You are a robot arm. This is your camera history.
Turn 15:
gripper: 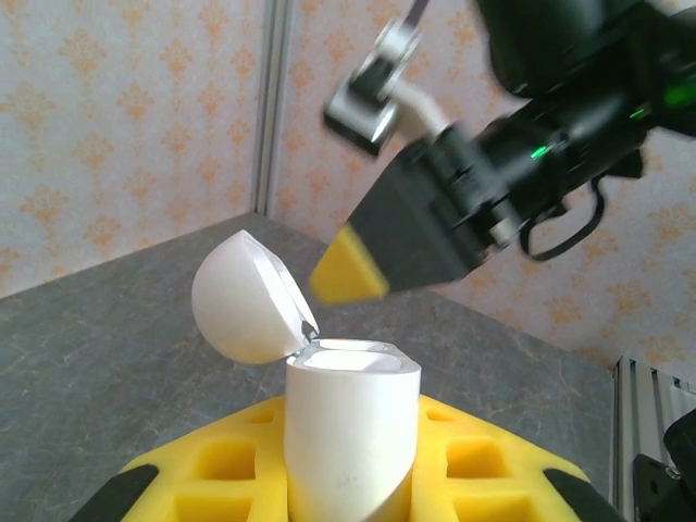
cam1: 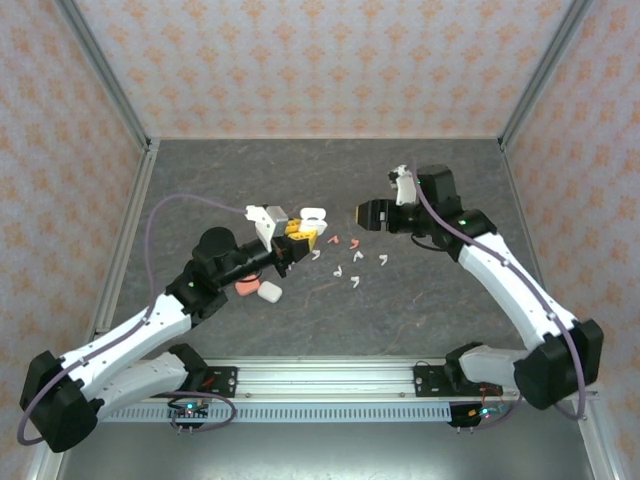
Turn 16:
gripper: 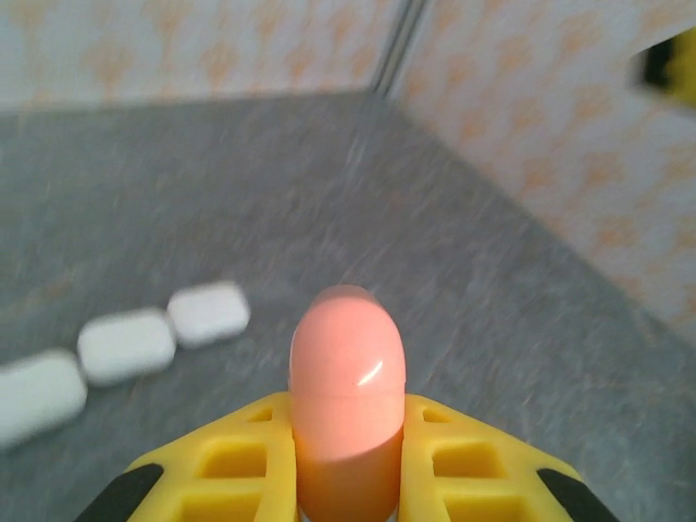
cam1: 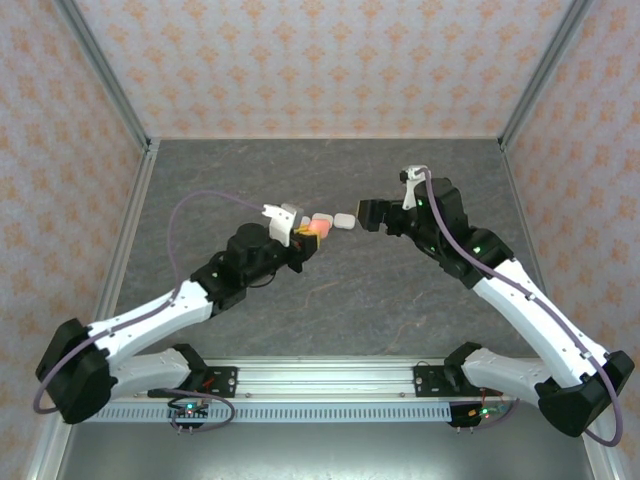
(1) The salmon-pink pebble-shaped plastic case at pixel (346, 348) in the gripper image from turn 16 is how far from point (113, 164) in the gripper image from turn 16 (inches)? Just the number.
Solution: 17.5
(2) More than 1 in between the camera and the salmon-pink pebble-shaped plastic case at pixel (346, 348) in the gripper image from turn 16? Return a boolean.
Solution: true
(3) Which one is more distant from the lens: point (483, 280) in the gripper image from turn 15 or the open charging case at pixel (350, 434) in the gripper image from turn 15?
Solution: point (483, 280) in the gripper image from turn 15
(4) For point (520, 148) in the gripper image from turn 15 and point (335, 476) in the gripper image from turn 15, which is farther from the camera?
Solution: point (520, 148) in the gripper image from turn 15
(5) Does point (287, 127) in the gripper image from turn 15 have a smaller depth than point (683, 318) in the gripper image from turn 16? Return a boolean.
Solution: false
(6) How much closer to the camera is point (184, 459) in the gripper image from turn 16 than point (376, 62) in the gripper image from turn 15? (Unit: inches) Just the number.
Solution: 6.3
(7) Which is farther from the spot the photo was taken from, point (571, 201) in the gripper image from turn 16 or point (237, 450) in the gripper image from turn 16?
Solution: point (571, 201) in the gripper image from turn 16
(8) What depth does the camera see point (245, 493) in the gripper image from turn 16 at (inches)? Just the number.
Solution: 2.3
